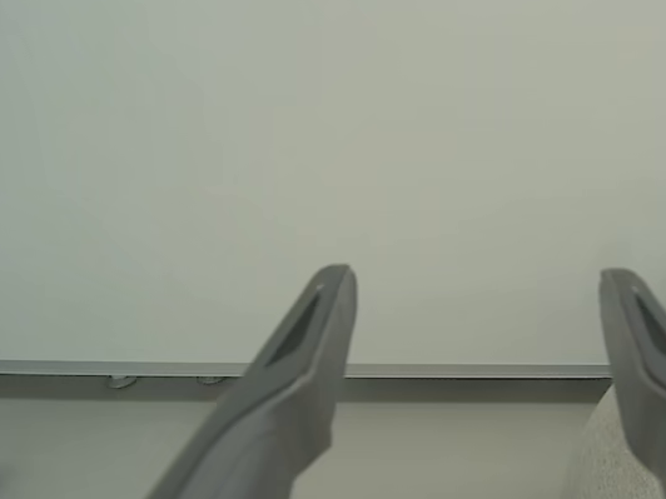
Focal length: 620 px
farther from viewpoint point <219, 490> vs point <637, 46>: point <637, 46>
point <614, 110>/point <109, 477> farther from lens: point <109, 477>
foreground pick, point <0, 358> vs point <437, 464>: point <437, 464>
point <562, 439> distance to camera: 666 millimetres
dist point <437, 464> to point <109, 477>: 351 millimetres
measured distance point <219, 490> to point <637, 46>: 520 millimetres
